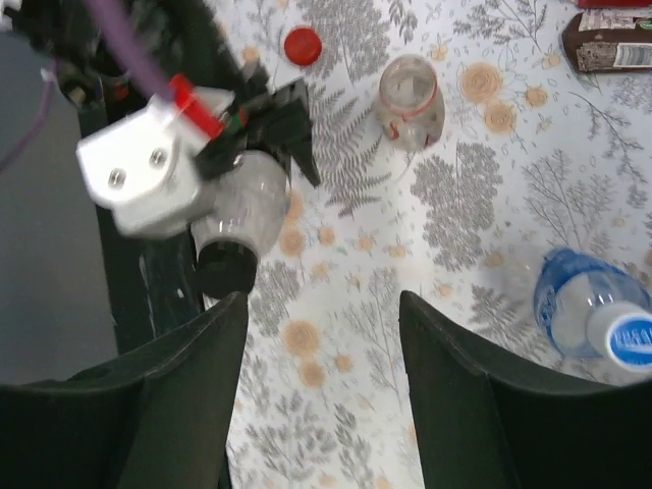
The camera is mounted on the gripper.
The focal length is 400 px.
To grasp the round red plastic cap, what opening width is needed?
4.0 centimeters
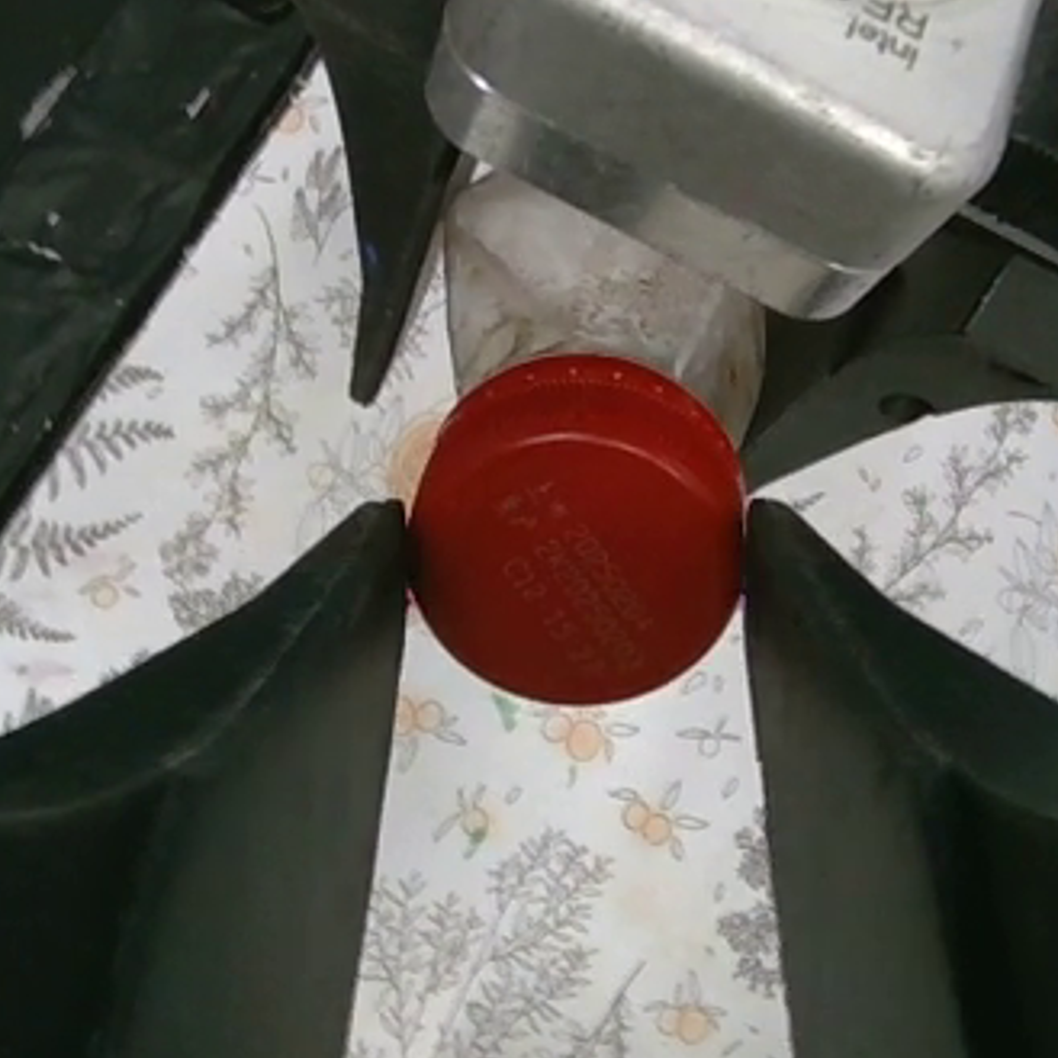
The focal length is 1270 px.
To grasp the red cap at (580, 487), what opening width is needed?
3.8 centimeters
